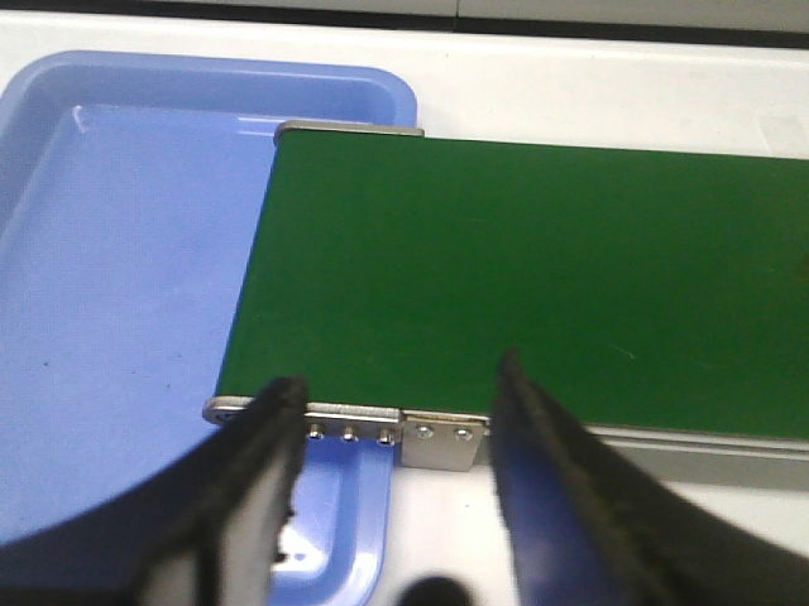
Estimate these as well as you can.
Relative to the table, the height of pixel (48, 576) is 246 mm.
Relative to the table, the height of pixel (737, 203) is 68 mm.
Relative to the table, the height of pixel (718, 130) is 0 mm.
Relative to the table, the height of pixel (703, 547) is 240 mm.
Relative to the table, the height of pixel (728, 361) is 68 mm.
